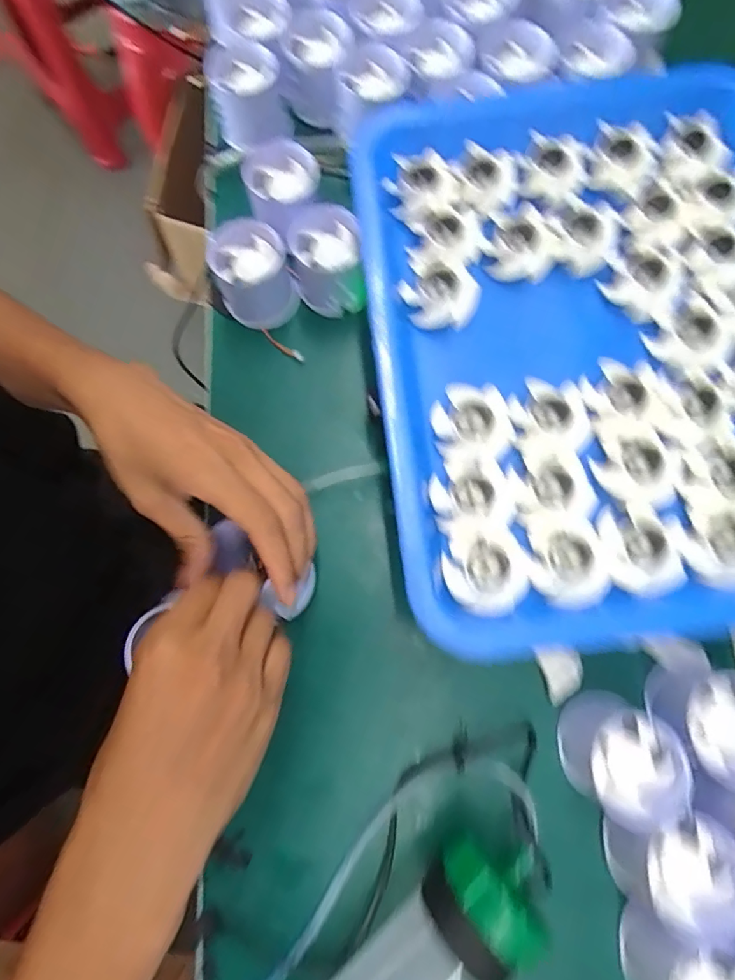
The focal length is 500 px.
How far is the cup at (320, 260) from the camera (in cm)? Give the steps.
Endpoints: (318, 203), (330, 318)
Actual size ≈ 8.6 cm
Size in pixels = √((330 − 318)² + (318 − 203)²) = 116 px
Depth = focal length × actual size / size in pixels = 500 × 8.6 / 116 = 37.1 cm
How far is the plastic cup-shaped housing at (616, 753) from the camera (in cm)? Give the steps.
Endpoints: (563, 708), (687, 812)
Actual size ≈ 9.4 cm
Size in pixels = √((687 − 563)² + (812 − 708)²) = 162 px
Depth = focal length × actual size / size in pixels = 500 × 9.4 / 162 = 29.0 cm
